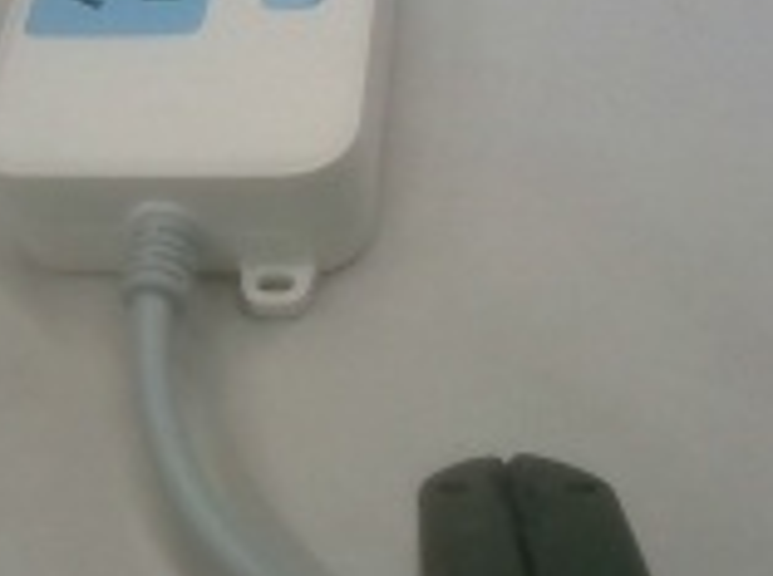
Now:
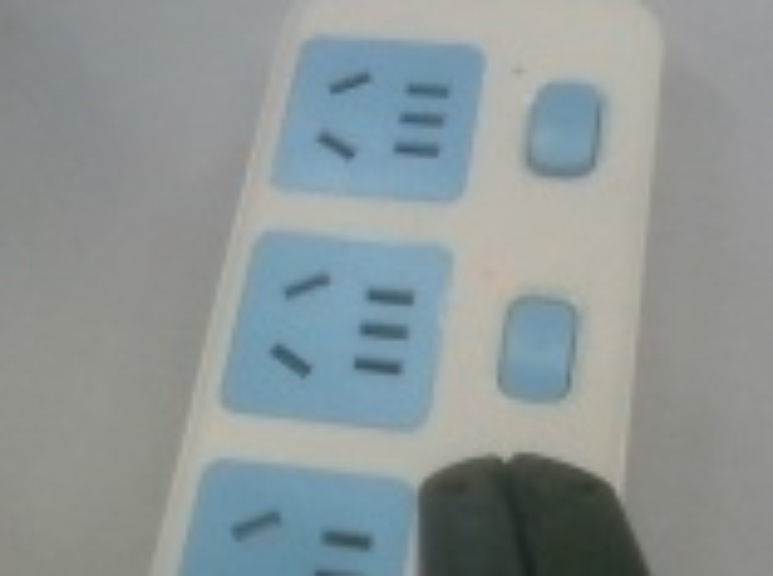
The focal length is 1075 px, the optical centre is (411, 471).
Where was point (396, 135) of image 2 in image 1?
out of view
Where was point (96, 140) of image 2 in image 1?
out of view
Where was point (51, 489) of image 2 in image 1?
out of view
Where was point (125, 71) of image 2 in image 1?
out of view
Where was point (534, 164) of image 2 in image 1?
out of view
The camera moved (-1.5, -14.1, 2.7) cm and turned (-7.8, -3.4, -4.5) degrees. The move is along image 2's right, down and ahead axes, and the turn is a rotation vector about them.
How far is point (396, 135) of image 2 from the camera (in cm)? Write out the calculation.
Same point in image 1: out of view, so can't triangulate
Estimated depth ≈ 18.9 cm
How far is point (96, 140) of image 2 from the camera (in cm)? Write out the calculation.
Same point in image 1: out of view, so can't triangulate
Estimated depth ≈ 23.1 cm
